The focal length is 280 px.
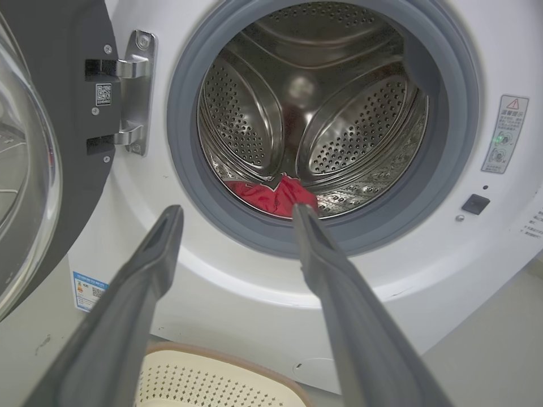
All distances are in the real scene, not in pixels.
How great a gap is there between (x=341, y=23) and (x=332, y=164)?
1.042 ft

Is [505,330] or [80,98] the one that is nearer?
[80,98]

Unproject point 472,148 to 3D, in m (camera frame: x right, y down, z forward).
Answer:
(0.215, -0.059, 0.315)

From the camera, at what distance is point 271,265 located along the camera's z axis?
0.431 metres

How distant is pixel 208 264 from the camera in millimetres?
438

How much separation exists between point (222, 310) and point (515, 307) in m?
1.144

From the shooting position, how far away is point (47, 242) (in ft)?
0.589

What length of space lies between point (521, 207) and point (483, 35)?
7.42 inches

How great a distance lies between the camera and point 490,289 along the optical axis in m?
0.388

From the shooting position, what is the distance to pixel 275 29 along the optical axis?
1.888ft

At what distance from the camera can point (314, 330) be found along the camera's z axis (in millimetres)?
468

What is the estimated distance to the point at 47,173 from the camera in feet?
0.546

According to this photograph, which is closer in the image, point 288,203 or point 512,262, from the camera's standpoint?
point 512,262

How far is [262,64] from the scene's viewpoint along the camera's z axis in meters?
0.613

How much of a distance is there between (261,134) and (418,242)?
0.456 metres

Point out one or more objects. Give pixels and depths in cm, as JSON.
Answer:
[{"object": "red clothes", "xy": [274, 194], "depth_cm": 51.2}]

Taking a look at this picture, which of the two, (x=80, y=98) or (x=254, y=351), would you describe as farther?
(x=254, y=351)

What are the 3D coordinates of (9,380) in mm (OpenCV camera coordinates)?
(-440, 300, 418)
